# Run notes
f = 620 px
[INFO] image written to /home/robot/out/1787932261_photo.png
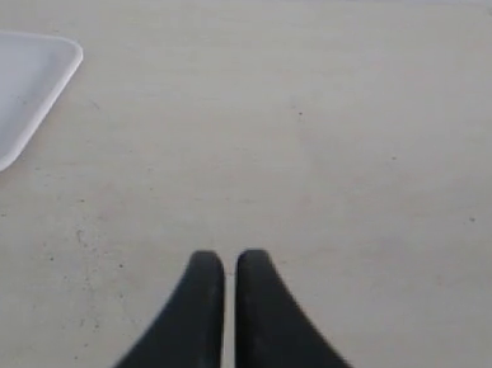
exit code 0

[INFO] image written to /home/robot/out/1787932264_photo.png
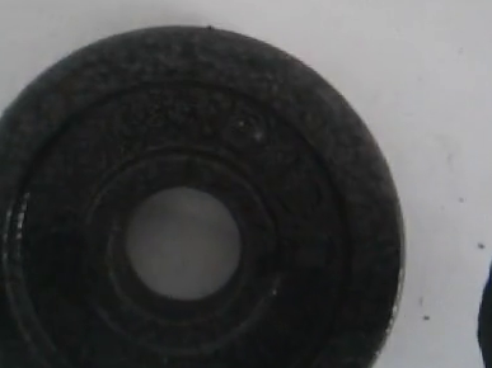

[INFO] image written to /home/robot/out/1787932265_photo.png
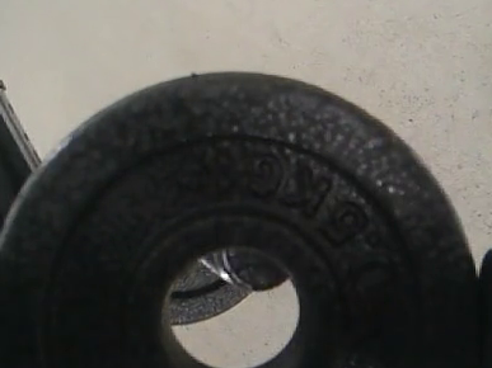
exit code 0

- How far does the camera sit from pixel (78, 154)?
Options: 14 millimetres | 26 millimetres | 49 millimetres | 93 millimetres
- 93 millimetres
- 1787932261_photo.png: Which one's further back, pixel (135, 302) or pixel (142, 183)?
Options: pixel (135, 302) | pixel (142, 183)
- pixel (142, 183)
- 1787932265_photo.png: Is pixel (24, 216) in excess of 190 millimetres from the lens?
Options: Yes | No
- No
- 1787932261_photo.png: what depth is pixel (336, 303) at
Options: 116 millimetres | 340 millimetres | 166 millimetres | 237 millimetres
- 340 millimetres
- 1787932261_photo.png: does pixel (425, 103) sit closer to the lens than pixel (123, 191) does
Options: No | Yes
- No
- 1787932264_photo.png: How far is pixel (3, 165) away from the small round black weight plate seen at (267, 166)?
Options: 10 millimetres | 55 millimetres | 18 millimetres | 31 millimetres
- 55 millimetres
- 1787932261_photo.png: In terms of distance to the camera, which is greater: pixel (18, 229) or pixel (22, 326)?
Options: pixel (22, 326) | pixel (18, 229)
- pixel (18, 229)
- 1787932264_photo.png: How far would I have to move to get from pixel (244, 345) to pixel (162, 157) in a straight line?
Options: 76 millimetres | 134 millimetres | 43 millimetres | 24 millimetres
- 43 millimetres
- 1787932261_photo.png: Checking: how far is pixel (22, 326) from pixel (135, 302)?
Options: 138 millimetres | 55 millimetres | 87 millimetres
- 55 millimetres
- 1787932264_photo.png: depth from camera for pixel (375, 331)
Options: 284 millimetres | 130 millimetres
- 130 millimetres
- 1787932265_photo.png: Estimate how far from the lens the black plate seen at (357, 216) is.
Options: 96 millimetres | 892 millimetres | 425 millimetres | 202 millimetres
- 96 millimetres
